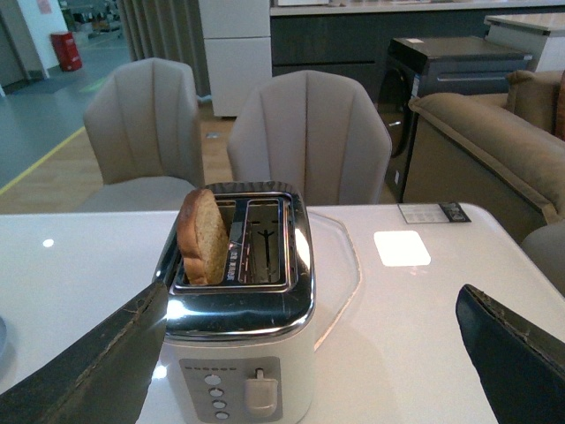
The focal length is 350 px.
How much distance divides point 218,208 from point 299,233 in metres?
0.116

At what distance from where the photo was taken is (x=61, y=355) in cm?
7.0

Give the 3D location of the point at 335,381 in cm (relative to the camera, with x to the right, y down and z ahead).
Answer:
(6.5, 20.5, 43.4)

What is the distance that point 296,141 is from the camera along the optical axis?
3.663ft

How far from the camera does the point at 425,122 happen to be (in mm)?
1670

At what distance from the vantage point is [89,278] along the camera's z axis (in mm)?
595

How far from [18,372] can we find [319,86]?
97.7cm

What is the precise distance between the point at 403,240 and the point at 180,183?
1035 mm

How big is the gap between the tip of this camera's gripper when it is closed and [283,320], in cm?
18.8

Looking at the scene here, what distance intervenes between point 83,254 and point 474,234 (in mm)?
744

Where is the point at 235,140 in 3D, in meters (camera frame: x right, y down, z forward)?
(-0.139, -0.223, 1.035)

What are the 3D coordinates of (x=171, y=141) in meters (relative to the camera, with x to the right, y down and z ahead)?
(-0.443, -0.297, 1.404)

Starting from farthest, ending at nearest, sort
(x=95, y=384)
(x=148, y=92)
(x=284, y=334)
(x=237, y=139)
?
1. (x=148, y=92)
2. (x=237, y=139)
3. (x=284, y=334)
4. (x=95, y=384)

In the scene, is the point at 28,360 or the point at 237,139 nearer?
the point at 28,360

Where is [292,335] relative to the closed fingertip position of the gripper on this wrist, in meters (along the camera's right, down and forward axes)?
(0.000, 0.072, 0.179)

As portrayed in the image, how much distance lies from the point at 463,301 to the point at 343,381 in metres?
0.382

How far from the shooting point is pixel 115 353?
0.238 feet

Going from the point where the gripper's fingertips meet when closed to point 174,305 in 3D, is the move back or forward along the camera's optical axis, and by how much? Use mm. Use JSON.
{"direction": "forward", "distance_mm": 192}

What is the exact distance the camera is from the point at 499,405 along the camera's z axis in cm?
8.3

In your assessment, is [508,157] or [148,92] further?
[148,92]

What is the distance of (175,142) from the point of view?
140.0 centimetres

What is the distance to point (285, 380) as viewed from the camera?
307 mm

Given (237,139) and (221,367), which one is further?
(237,139)

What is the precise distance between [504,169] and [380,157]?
438 millimetres

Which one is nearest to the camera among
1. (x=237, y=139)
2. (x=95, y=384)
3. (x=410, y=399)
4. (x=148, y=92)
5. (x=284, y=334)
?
(x=95, y=384)

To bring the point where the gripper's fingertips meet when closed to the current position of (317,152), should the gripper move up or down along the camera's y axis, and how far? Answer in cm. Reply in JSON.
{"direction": "up", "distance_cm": 22.6}

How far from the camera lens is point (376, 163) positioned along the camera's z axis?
1.041 meters
